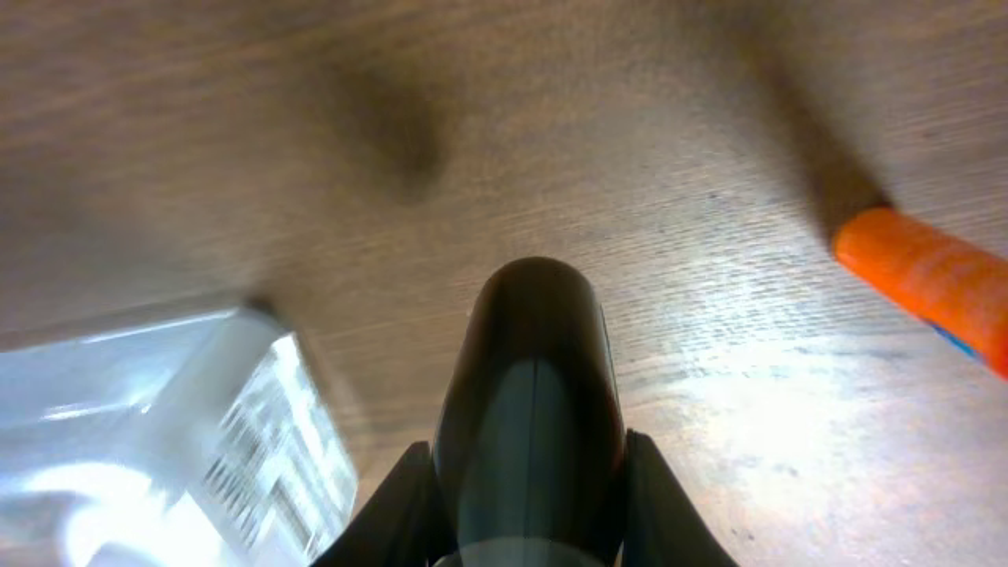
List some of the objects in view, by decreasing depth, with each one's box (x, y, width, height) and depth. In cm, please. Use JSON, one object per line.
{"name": "orange plastic bottle", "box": [833, 208, 175, 172], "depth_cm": 15.2}
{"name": "clear plastic container", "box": [0, 309, 358, 258], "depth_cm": 14.7}

